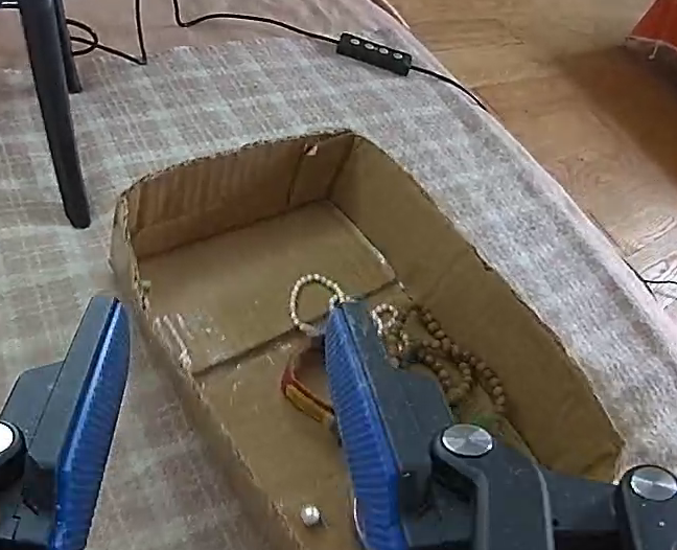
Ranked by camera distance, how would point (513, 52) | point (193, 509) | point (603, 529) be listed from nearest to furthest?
1. point (603, 529)
2. point (193, 509)
3. point (513, 52)

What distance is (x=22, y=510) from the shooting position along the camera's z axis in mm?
70

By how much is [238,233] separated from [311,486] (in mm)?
163

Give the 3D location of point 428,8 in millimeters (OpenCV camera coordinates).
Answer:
(228, -610, 1415)

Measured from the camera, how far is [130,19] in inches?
20.09

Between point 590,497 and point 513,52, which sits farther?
point 513,52

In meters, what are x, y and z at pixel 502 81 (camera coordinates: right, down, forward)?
(0.357, -0.394, 1.296)

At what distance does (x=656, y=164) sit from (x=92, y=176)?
4.108ft

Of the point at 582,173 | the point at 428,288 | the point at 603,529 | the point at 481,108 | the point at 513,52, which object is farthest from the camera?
the point at 513,52

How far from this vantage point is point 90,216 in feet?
1.235

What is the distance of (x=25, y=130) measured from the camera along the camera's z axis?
402 millimetres

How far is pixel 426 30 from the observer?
1.340 metres

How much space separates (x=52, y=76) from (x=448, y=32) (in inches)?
47.21

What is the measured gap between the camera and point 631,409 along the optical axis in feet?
1.341

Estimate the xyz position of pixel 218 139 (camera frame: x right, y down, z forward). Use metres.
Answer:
(-0.086, -0.097, 0.451)

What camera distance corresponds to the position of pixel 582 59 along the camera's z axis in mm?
1495

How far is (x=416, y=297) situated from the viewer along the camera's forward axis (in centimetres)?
40.2

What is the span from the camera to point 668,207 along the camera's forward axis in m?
1.199

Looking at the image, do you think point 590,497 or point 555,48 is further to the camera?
point 555,48

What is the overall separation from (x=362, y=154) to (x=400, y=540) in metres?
0.345

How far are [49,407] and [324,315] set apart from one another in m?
0.290
